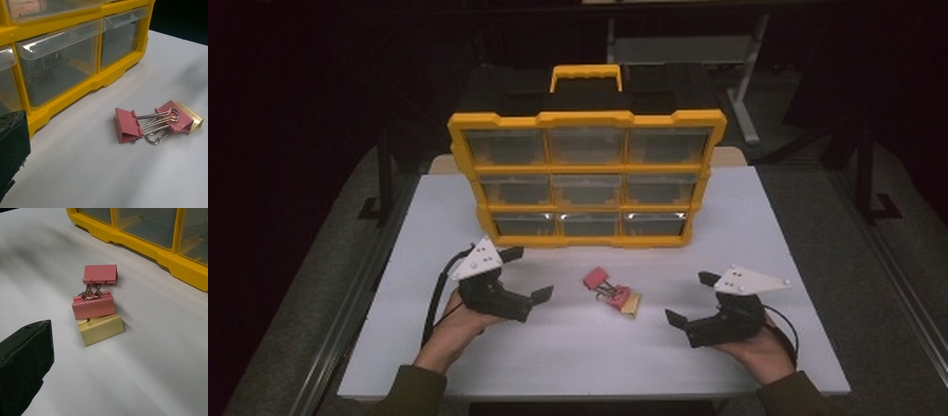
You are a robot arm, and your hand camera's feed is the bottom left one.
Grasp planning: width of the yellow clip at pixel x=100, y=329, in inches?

0.9 inches wide.

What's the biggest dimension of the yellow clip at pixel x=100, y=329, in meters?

About 0.041 meters.

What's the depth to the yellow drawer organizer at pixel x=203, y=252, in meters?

Roughly 0.215 meters from the viewpoint.

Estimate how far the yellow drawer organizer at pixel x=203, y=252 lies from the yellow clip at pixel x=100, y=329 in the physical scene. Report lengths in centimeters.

Close to 14.6 centimeters.

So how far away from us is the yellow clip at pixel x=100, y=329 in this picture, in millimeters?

The camera is 180 millimeters from the yellow clip at pixel x=100, y=329.

